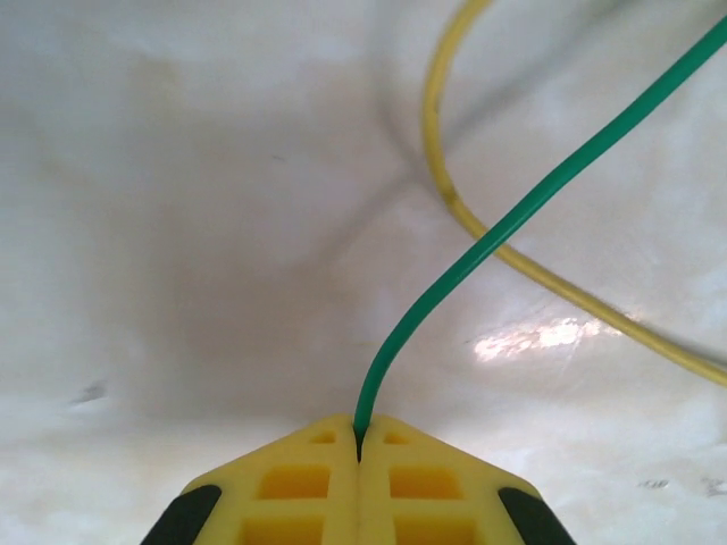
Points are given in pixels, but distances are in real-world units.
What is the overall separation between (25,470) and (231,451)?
5.2 centimetres

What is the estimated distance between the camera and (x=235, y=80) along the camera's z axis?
84mm

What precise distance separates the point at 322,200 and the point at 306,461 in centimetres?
4.9

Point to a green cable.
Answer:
(500, 227)

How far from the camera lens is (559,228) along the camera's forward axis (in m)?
0.091

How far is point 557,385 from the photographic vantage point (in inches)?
3.94

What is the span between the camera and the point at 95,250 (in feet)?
0.307

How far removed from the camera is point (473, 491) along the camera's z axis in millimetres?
63

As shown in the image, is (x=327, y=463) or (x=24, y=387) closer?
(x=327, y=463)

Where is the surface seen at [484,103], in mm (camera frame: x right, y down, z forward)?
(24, -33, 84)

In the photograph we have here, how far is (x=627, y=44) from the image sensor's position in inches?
3.20

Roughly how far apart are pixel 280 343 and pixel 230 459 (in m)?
0.033

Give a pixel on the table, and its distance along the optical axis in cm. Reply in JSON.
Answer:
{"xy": [170, 227], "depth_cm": 9.2}

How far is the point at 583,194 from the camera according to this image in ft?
0.291

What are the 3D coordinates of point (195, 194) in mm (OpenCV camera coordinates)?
(-32, -16, 90)

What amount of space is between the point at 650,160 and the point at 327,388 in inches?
3.21

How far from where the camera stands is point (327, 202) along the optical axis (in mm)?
90

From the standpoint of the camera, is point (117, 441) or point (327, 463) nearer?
point (327, 463)

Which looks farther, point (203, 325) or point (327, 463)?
point (203, 325)
